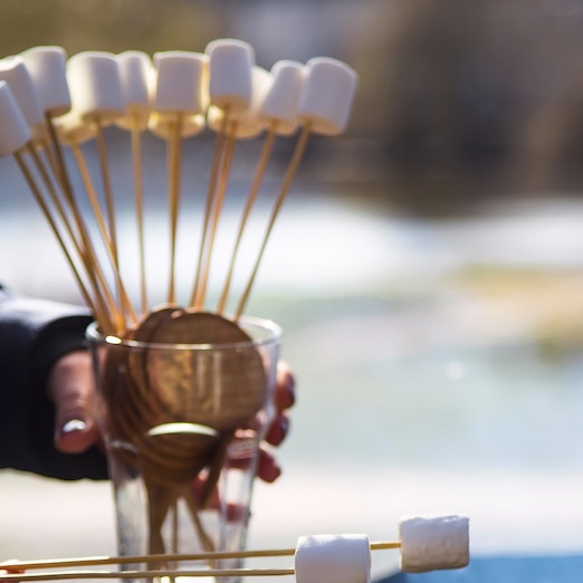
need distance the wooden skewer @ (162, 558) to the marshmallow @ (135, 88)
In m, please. roughly 0.247m
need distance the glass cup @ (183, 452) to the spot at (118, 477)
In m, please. roughly 0.043m
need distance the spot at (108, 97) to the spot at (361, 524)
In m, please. roughly 0.296m
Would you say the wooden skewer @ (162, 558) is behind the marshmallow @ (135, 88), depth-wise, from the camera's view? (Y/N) N
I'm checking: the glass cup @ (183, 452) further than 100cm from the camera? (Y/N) N
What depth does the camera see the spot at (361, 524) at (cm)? roughly 90.4cm
